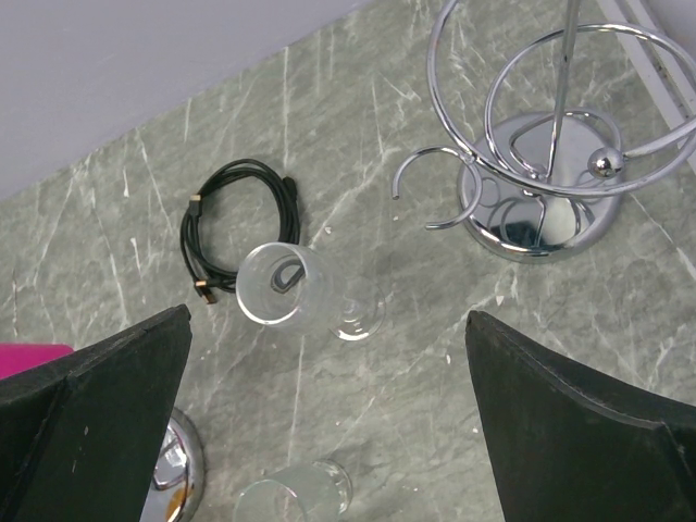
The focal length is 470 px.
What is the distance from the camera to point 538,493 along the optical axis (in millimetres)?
93

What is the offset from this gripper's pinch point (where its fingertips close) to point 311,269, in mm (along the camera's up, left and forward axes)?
(12, 18, 179)

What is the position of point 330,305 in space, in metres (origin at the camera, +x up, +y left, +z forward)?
(-0.034, 0.014, 0.370)

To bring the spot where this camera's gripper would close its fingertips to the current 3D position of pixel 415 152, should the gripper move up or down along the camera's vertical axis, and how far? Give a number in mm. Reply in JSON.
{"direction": "up", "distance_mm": 133}

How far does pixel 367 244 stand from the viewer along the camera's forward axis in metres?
0.507

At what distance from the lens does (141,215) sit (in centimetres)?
62.0

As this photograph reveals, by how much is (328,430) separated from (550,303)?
0.249 metres

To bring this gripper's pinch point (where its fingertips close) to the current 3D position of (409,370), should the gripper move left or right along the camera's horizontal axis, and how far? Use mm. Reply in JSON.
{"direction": "right", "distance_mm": 68}

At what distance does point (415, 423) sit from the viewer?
454mm

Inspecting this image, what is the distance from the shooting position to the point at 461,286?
46.5 cm

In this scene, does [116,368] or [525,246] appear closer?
[116,368]

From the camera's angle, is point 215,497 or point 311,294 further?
point 215,497

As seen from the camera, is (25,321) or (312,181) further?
(25,321)

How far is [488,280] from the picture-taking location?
18.03 inches

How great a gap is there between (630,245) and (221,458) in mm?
464

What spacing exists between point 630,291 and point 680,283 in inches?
1.55

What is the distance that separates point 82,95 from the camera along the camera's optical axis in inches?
22.91

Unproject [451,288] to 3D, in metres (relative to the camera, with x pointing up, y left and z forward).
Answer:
(-0.027, -0.103, 0.468)

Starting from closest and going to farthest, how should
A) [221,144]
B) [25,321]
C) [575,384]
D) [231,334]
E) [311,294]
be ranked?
[575,384] < [311,294] < [231,334] < [221,144] < [25,321]

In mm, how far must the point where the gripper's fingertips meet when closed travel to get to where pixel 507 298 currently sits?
340

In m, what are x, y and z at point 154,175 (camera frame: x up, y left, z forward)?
(0.114, 0.258, 0.626)

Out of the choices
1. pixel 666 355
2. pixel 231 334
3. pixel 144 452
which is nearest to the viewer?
pixel 144 452

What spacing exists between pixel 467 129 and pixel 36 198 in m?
0.626

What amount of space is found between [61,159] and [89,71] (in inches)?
7.20

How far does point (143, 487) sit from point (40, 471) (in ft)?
0.146

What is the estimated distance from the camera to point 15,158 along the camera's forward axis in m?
0.653

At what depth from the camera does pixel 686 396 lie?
15.25 inches
